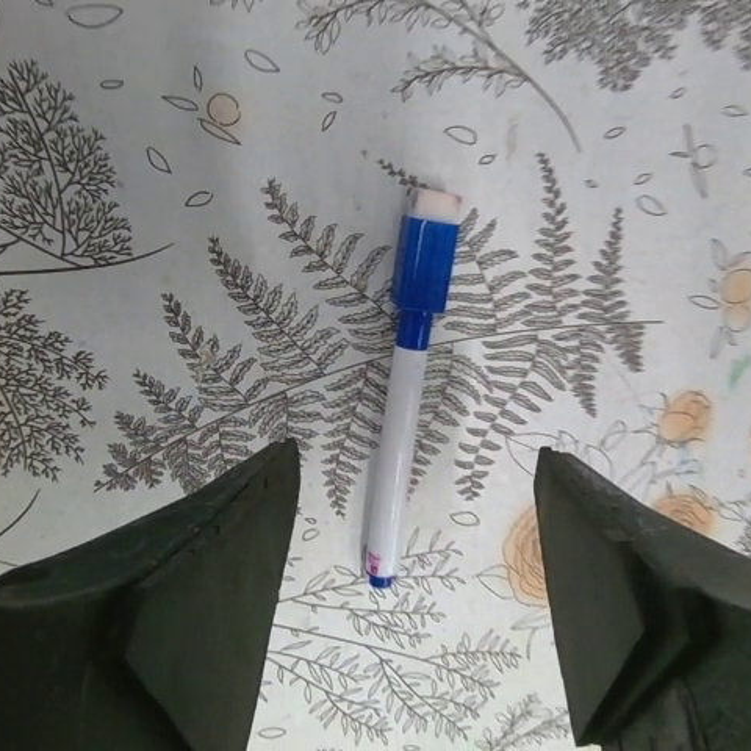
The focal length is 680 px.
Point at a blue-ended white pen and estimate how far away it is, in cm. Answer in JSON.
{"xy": [429, 230], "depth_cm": 16.6}
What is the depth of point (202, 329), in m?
0.17
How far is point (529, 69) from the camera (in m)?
0.17
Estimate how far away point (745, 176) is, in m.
0.20
